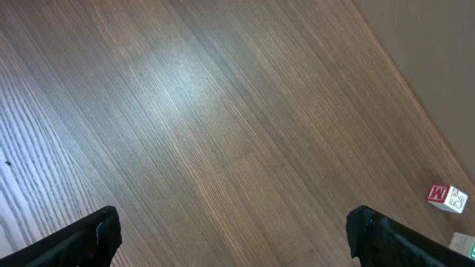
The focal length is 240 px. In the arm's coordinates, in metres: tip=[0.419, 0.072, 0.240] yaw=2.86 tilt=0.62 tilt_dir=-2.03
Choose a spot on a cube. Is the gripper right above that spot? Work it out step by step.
Cube: at (446, 196)
Going straight down, the gripper lands at: (214, 184)
Gap right in the image ≈ 0.337 m
Gap up in the image ≈ -0.017 m
Image right, in the arm's axes = (cos(yaw), sin(yaw)) = (cos(2.86), sin(2.86)) = (-0.961, 0.278)
Image up, in the arm's axes = (-sin(yaw), cos(yaw)) = (-0.278, -0.961)
Move = gap right · image right + gap up · image up = 0.337 · (-0.961, 0.278) + (-0.017) · (-0.278, -0.961) = (-0.319, 0.110) m
Goal = tip + move = (0.419, 0.072) + (-0.319, 0.110) = (0.100, 0.182) m
Length of the move = √((-0.319)² + 0.110²) = 0.337 m
Lined up (within 0.02 m)? 0.337 ≥ 0.02, so no
